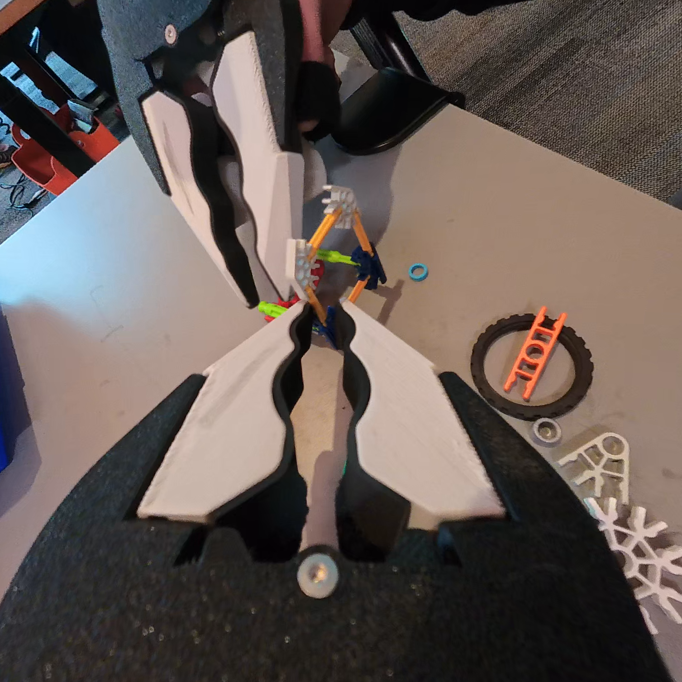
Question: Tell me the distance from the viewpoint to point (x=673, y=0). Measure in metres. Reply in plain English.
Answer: Roughly 1.12 meters from the viewpoint.

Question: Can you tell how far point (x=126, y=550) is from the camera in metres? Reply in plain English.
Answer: Somewhere near 0.06 meters.

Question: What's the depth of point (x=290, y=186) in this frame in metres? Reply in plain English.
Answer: Its depth is about 0.15 meters.

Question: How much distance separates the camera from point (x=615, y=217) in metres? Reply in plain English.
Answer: Point (x=615, y=217) sits about 0.17 meters away.

